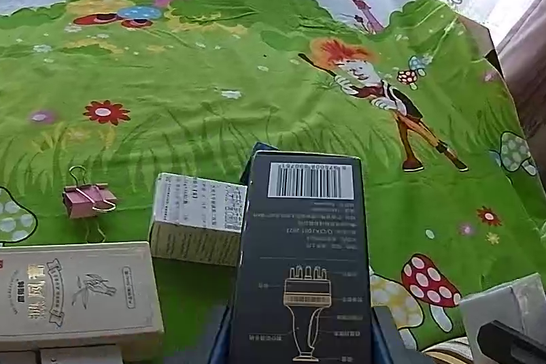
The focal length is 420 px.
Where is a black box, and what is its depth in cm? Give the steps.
Position in the image: (298, 326)
Edge pixels: (235, 283), (368, 292)
Size in pixels = √((368 − 235)² + (292 − 283)²) = 133 px
Physical size ≈ 3.7 cm
Distance from the camera = focal length × physical size / size in pixels = 420 × 3.7 / 133 = 11.7 cm
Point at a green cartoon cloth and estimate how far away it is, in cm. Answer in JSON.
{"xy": [238, 50], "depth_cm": 46.8}
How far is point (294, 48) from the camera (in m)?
0.520
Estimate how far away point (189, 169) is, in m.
0.326
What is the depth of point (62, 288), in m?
0.178
